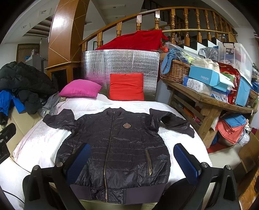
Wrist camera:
Seen from the camera, the spot at pixel 176,108 lies further off than the cluttered wooden table @ 209,100 by about 70.2 cm.
The camera is separated from the spot at pixel 140,102 by 105.1 cm.
Looking through the camera, the spot at pixel 178,83 is about 80.8 cm away.
The extra depth of the spot at pixel 88,32 over the spot at pixel 67,65 is 162.6 cm.
The spot at pixel 138,64 lies at roughly 113.8 cm from the camera.
